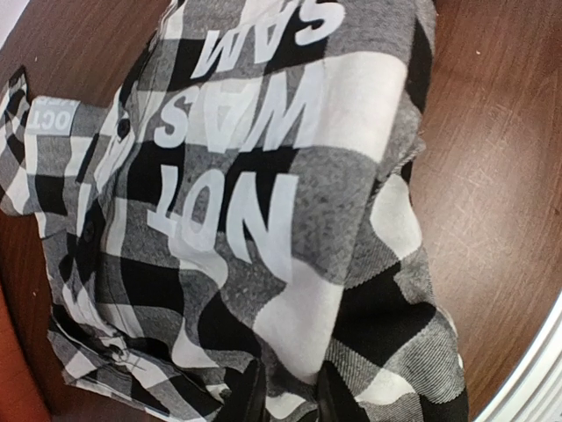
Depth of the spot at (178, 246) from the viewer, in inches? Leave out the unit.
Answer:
5.5
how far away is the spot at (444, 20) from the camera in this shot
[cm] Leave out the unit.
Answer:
16.6
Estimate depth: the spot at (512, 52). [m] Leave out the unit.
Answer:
0.159
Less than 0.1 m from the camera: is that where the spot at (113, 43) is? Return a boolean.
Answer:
false
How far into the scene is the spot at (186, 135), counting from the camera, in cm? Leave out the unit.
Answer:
13.8
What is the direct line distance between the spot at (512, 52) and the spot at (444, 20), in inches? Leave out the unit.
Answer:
2.4
